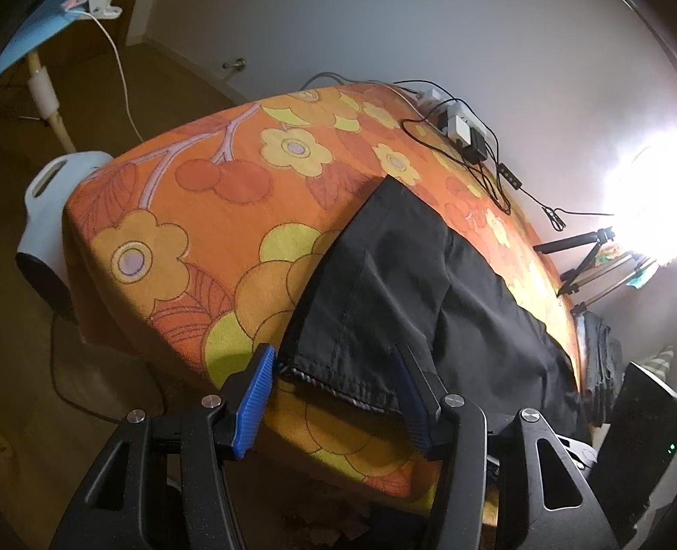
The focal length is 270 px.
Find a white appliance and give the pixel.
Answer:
[50, 208]

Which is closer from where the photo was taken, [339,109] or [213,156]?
[213,156]

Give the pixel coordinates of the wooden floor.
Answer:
(29,404)

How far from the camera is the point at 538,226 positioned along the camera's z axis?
1.754 ft

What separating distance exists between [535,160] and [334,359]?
0.617 meters

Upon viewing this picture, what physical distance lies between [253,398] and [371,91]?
472mm

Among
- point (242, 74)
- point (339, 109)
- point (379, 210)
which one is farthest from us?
point (242, 74)

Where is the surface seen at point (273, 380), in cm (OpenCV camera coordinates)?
(-3.1, 4.9, 11.7)

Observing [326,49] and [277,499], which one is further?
[326,49]

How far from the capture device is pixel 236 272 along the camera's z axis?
0.438 feet

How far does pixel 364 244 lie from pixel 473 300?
0.365 feet

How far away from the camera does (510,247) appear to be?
13.97 inches

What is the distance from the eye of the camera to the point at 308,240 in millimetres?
166

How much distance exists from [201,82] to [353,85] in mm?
700

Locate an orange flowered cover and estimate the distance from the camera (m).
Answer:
(216, 234), 0.137 m

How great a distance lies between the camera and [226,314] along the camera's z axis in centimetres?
12.1

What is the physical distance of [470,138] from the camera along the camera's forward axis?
42.3 cm

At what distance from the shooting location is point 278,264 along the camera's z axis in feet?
0.486

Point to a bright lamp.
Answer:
(648, 199)

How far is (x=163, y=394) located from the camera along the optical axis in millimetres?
333

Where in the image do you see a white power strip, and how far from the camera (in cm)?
(475, 120), 42.2 cm

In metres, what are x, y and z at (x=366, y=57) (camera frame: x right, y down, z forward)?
(0.068, -0.510, 0.474)
